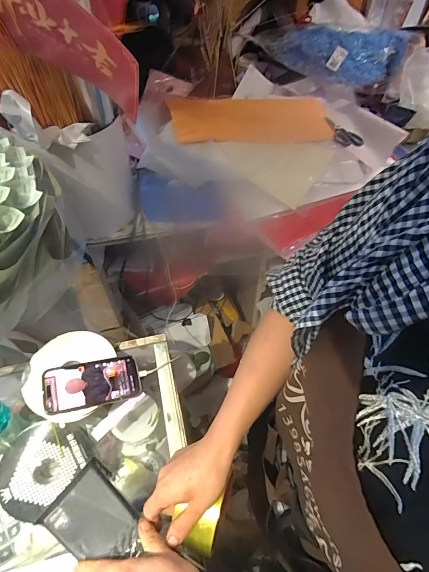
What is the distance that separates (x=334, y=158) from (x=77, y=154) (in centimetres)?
72.0

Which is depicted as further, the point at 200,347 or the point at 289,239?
the point at 200,347

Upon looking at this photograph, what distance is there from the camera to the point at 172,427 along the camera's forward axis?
0.542 meters

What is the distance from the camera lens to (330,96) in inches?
46.18

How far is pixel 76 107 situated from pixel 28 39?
14.9 cm

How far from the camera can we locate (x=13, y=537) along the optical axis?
53.6cm

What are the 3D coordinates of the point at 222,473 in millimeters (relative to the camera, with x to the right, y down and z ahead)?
(8, 204, 369)

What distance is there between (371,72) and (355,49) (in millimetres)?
91

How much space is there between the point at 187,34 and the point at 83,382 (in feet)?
4.329

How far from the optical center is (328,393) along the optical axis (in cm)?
27.2

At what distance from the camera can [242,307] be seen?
1.501m

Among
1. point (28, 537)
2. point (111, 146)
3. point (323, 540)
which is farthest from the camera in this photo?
point (111, 146)

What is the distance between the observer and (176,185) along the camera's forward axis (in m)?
0.874

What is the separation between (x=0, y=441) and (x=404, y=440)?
0.615m

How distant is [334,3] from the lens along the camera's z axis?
4.112 feet

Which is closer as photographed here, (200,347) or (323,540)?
(323,540)

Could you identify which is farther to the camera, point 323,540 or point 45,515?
point 45,515

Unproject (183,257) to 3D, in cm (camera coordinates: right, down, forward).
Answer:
(-9.0, -8.4, 97.4)

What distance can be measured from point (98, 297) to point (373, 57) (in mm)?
1452

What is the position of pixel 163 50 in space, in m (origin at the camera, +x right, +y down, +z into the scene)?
(-0.194, -0.889, 1.275)

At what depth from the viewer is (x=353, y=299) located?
26.1 centimetres

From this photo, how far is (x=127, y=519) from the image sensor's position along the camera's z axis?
39.0cm

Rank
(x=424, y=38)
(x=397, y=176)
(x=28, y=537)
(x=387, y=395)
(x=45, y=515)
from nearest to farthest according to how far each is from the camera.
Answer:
1. (x=387, y=395)
2. (x=397, y=176)
3. (x=45, y=515)
4. (x=28, y=537)
5. (x=424, y=38)
